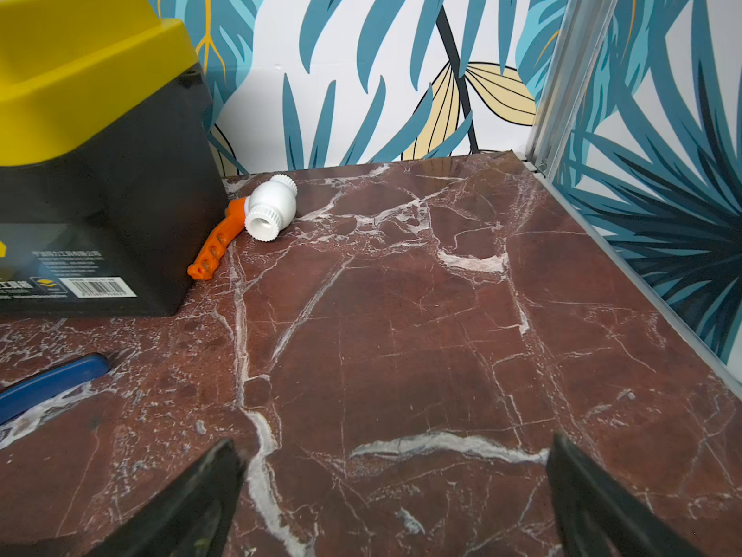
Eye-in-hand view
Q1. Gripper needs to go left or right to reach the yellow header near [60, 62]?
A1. left

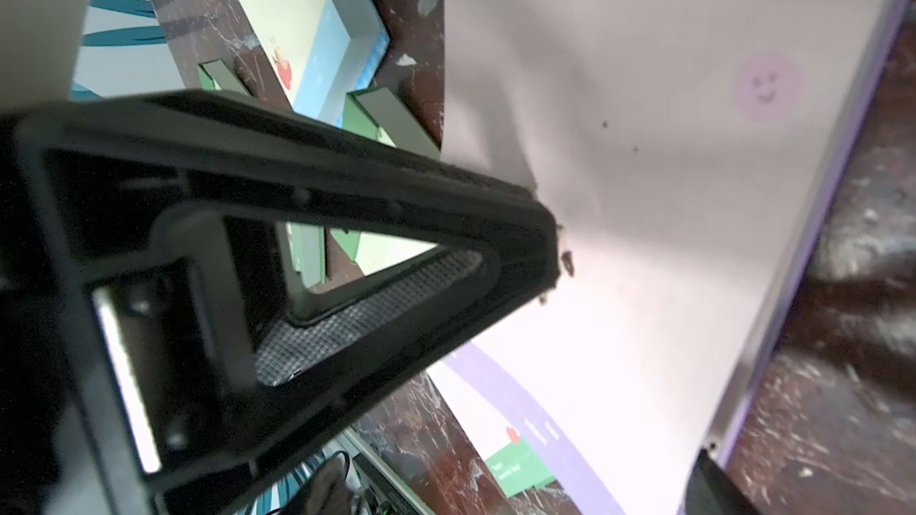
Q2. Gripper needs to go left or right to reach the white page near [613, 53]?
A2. right

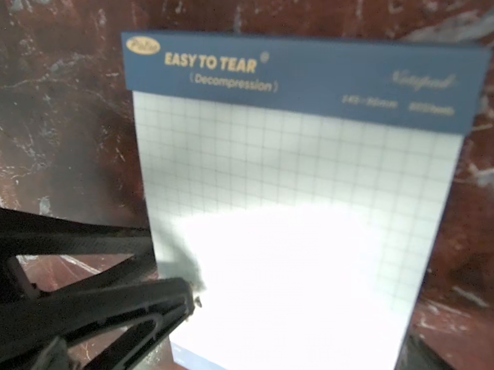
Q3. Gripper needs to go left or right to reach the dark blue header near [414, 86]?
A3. right

